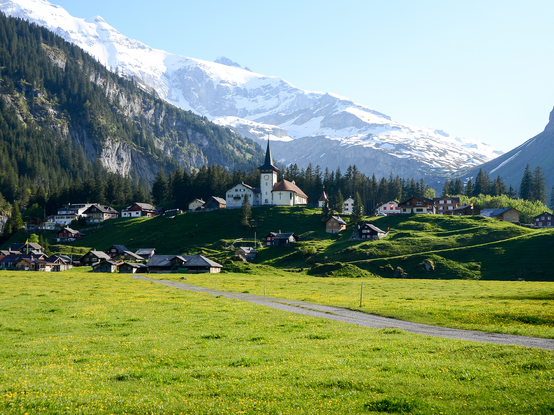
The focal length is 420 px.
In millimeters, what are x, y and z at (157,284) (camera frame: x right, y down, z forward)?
(-20391, 13140, 71916)

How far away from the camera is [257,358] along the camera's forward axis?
17780mm

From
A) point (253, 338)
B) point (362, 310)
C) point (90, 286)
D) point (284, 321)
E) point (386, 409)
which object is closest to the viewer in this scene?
point (386, 409)

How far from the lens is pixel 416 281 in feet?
257

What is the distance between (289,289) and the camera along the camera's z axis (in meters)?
62.9

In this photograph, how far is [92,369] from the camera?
1653 centimetres

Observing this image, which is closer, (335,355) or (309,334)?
(335,355)

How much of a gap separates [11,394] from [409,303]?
37004 millimetres

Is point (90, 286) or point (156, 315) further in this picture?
point (90, 286)

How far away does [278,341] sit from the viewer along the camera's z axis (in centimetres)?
2221

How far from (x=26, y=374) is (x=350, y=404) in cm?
1167

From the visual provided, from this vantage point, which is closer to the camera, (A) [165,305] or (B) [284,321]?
(B) [284,321]

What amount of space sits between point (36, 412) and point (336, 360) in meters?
10.6

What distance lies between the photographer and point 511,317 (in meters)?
31.2

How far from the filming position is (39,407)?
12.0m

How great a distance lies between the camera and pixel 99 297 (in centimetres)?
4701

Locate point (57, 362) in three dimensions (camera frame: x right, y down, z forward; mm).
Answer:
(-9204, 6521, 17809)

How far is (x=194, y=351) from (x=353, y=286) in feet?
172

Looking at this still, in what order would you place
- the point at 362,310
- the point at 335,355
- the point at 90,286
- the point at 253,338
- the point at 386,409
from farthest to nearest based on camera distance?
the point at 90,286 → the point at 362,310 → the point at 253,338 → the point at 335,355 → the point at 386,409

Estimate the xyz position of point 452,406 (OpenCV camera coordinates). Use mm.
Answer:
(5018, 5716, 11798)

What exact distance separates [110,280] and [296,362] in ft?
226

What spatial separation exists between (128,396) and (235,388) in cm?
328

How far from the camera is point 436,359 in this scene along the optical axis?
17232mm
